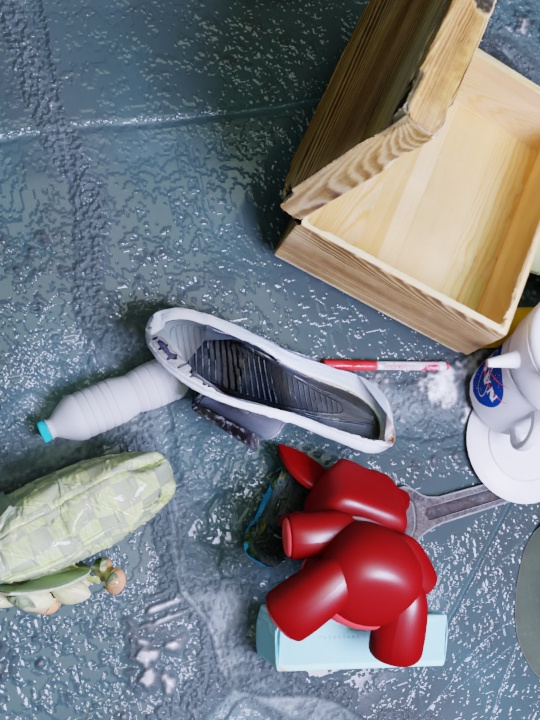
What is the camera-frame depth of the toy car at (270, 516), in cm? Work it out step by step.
Edge pixels: (288, 472), (258, 563)
True size across the view ~ 9.3 cm
Size in pixels = sqrt((288 - 258)**2 + (563 - 472)**2) = 96 px
Focal length ~ 920 px
Depth = focal length * true size / size in pixels = 920 * 9.3 / 96 = 89.1 cm
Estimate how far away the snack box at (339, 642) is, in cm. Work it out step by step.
Edge pixels: (255, 637), (446, 646)
True size across the view ~ 18.5 cm
Size in pixels = sqrt((446 - 255)**2 + (646 - 637)**2) = 191 px
Depth = focal length * true size / size in pixels = 920 * 18.5 / 191 = 89.1 cm
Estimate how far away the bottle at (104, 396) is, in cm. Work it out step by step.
Edge pixels: (40, 434), (176, 378)
True size across the view ~ 13.4 cm
Size in pixels = sqrt((176 - 40)**2 + (434 - 378)**2) = 147 px
Depth = focal length * true size / size in pixels = 920 * 13.4 / 147 = 83.9 cm
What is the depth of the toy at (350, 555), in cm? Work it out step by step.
Edge pixels: (375, 470), (376, 659)
True size across the view ~ 17.4 cm
Size in pixels = sqrt((376 - 375)**2 + (659 - 470)**2) = 189 px
Depth = focal length * true size / size in pixels = 920 * 17.4 / 189 = 84.7 cm
